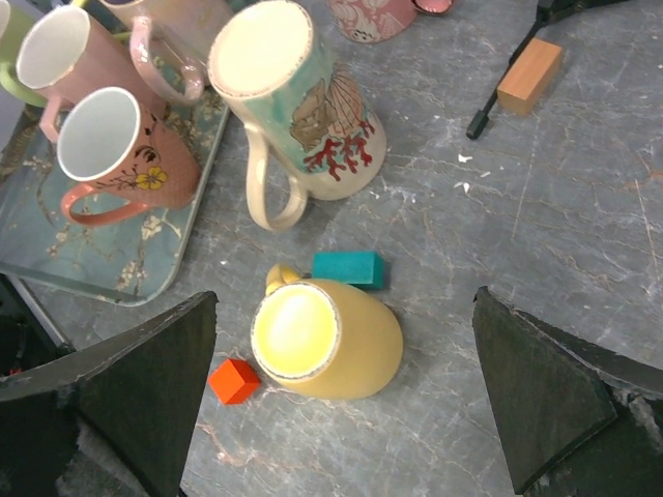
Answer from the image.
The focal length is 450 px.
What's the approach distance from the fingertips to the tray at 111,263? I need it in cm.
18.9cm
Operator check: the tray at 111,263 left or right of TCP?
left
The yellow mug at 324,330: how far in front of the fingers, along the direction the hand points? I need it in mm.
40mm
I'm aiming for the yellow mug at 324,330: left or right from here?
left
